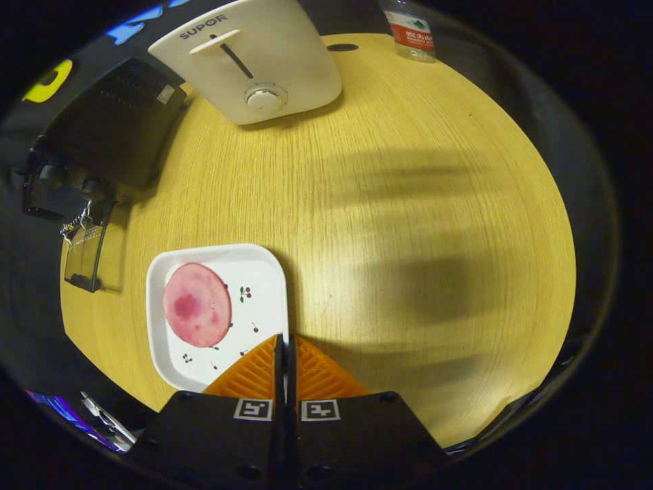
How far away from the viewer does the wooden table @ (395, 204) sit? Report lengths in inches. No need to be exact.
6 in.
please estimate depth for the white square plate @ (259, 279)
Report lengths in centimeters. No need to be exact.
15 cm.
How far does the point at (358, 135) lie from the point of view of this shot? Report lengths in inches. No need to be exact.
7 in.
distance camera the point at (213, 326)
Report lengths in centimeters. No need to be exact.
15 cm.
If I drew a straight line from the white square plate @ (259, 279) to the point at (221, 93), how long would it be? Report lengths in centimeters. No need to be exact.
19 cm.
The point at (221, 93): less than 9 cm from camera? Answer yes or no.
No.
